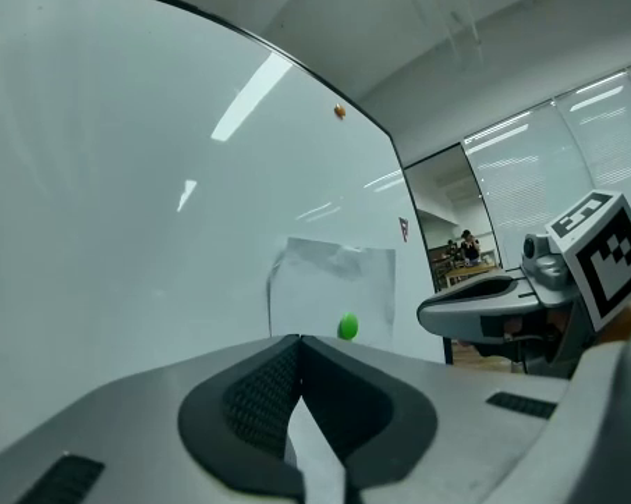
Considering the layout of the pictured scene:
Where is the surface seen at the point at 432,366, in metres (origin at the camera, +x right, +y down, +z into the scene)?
(0.046, 0.045, 0.072)

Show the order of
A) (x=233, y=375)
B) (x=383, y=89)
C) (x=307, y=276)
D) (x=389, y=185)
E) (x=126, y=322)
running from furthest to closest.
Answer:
1. (x=383, y=89)
2. (x=389, y=185)
3. (x=307, y=276)
4. (x=126, y=322)
5. (x=233, y=375)

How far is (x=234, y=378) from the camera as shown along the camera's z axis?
0.222ft

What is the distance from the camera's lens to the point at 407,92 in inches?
84.99

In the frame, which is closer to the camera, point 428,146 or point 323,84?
point 323,84

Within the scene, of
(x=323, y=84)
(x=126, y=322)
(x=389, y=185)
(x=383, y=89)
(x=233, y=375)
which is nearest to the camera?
(x=233, y=375)

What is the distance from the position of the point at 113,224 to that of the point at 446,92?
3079 millimetres

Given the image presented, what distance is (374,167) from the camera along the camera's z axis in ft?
1.384

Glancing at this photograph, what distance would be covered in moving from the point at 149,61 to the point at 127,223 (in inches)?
6.56

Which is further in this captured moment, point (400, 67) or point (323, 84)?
point (400, 67)

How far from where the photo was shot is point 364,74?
6.876 feet

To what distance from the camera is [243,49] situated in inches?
8.34

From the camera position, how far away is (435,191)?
2553 mm

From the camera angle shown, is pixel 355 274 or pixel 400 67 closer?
pixel 355 274

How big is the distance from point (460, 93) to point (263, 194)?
9.653ft

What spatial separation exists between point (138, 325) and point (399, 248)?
0.418m

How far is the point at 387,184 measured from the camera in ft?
1.502

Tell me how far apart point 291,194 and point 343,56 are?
2664 millimetres

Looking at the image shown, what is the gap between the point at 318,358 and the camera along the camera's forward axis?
0.310 feet

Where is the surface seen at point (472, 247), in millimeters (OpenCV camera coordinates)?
(2099, -33, 2474)

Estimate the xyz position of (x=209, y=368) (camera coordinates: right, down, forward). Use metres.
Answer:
(-0.041, 0.047, 0.073)

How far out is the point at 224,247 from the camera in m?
0.155

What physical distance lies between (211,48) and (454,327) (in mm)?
399
